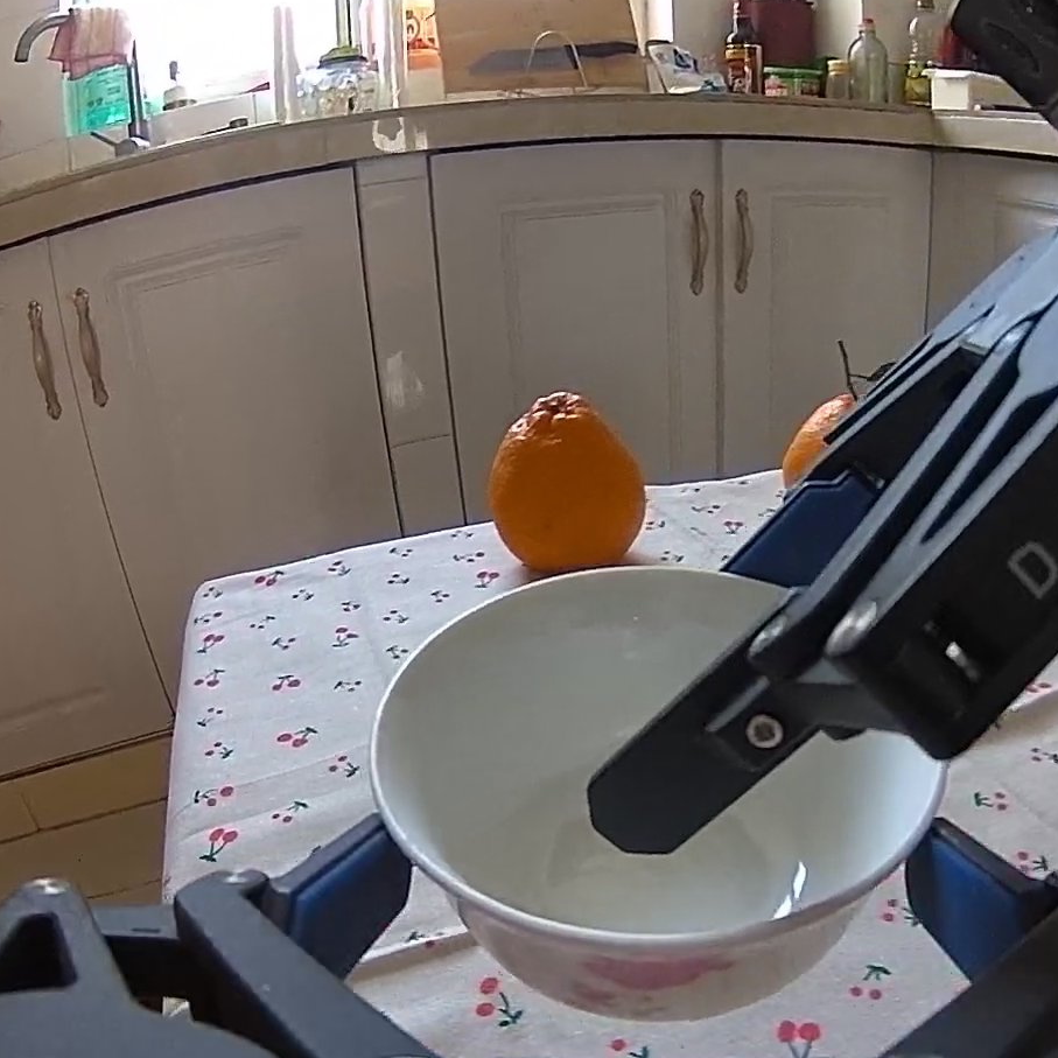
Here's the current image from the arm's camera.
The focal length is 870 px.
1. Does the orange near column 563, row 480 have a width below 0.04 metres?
No.
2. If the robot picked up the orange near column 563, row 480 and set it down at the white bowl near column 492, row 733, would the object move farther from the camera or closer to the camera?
Closer.
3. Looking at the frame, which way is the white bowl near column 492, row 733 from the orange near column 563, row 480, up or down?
Down.
